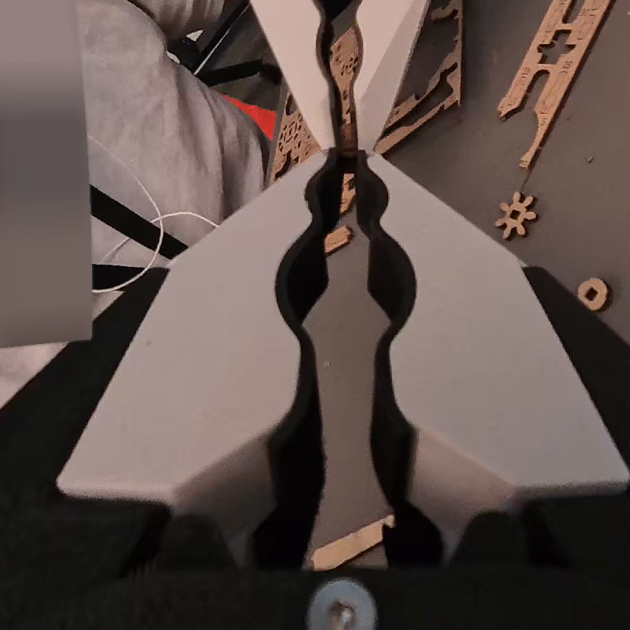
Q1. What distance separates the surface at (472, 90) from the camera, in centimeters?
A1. Roughly 23.9 cm from the viewpoint.

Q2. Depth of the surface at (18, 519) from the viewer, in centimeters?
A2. I'd say 6.9 cm.

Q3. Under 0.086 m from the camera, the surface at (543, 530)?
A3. yes

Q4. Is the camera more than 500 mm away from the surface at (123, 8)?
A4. no

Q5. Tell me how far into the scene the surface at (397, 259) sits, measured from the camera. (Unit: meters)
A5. Roughly 0.098 m.

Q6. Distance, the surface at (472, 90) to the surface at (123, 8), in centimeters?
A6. Roughly 27.2 cm in a straight line.

